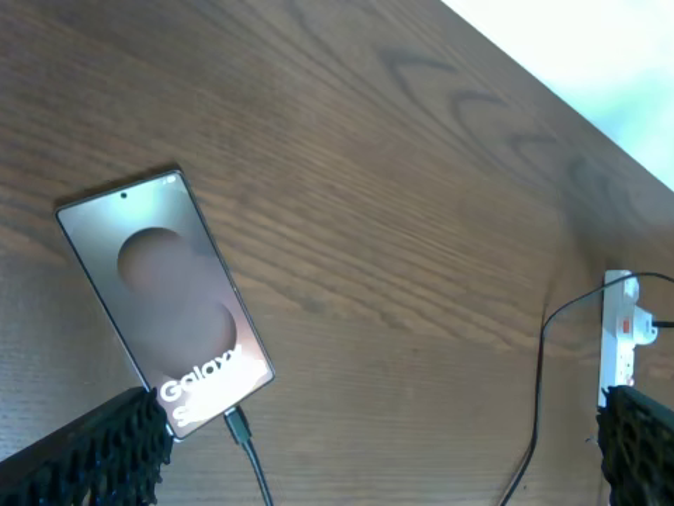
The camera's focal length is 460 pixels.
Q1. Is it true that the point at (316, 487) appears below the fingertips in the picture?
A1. yes

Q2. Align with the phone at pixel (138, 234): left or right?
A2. left

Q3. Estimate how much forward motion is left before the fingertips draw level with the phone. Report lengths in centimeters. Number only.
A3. 19.1

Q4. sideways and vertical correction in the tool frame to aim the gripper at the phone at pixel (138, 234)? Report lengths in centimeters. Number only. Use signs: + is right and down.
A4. (-15.2, 4.2)

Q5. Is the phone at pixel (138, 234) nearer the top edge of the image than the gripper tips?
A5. yes

